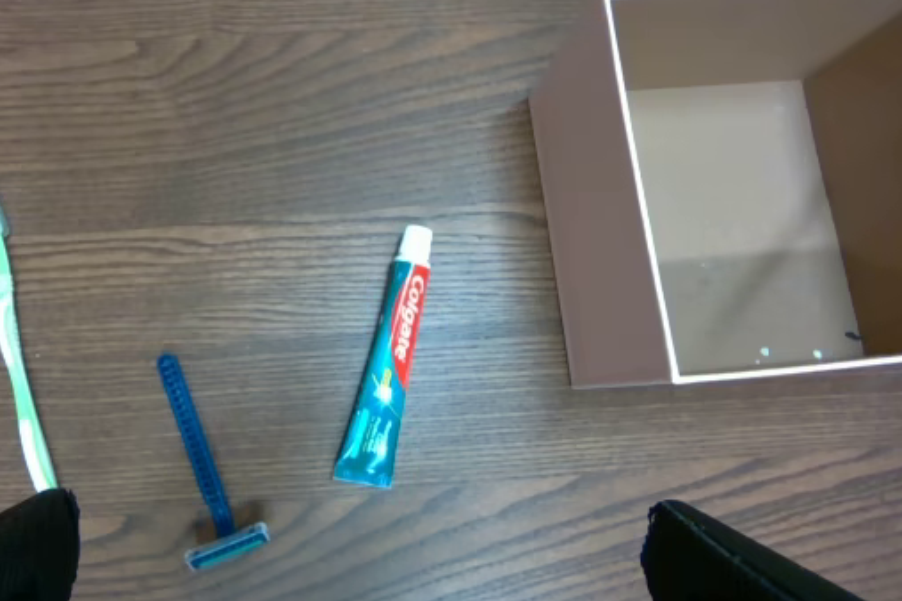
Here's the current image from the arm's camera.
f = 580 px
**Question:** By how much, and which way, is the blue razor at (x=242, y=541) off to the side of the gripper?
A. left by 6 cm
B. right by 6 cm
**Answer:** A

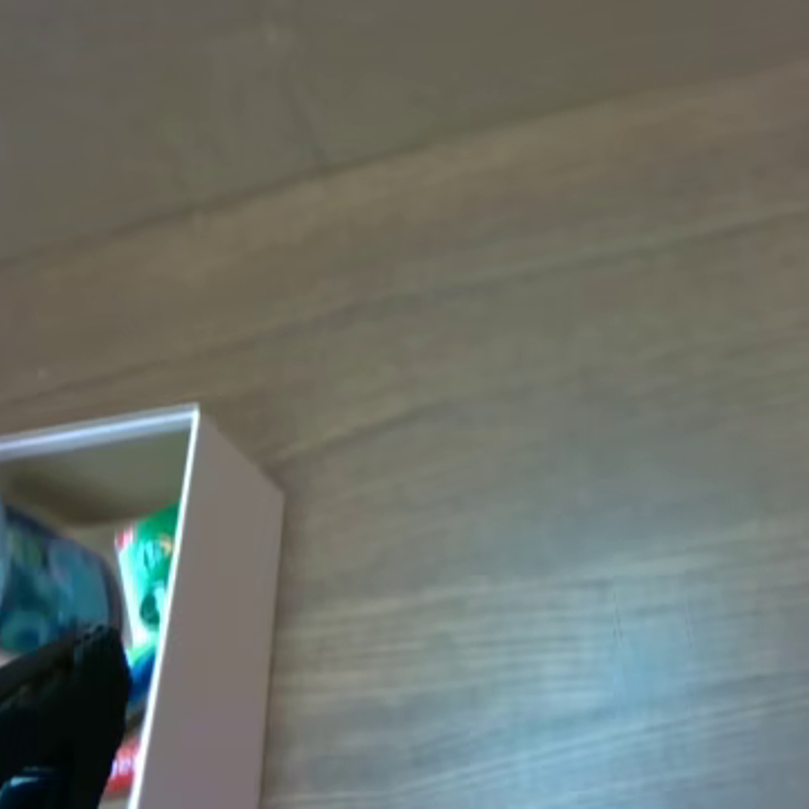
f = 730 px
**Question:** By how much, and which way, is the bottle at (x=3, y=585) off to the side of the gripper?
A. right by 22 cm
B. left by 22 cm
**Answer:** B

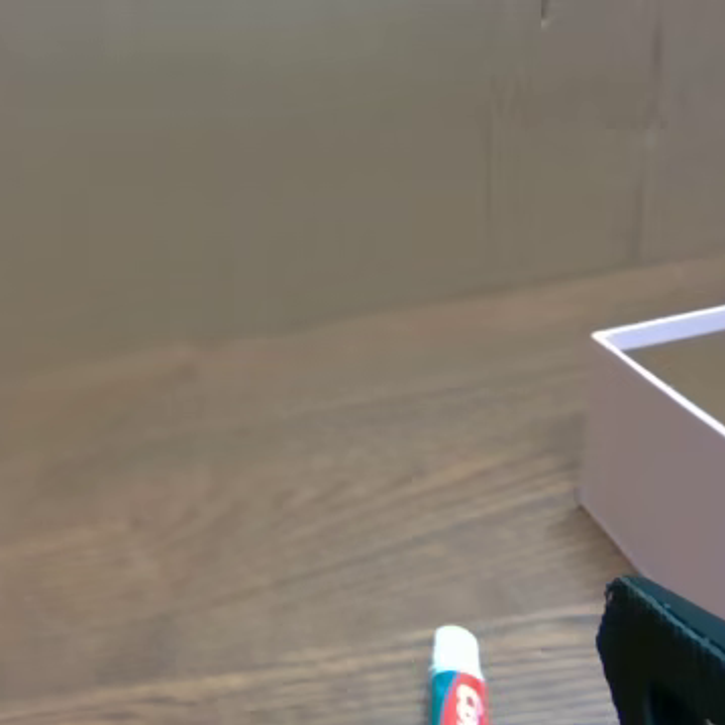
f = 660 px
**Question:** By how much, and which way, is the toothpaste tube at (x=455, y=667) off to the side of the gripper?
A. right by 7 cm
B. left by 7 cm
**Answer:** A

